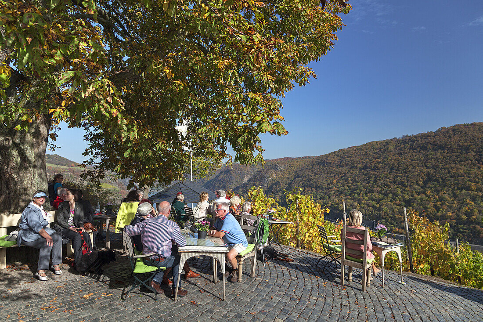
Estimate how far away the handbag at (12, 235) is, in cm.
497.7
